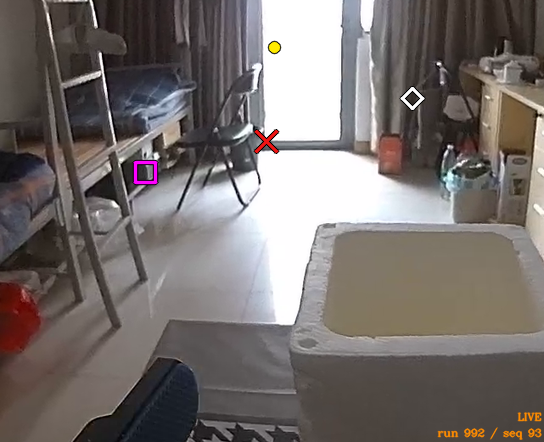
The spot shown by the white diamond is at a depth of 3.66 m.
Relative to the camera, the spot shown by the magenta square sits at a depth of 3.18 m.
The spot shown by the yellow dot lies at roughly 3.84 m from the camera.
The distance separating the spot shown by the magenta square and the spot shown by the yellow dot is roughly 1.43 m.
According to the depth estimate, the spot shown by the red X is 4.12 m from the camera.
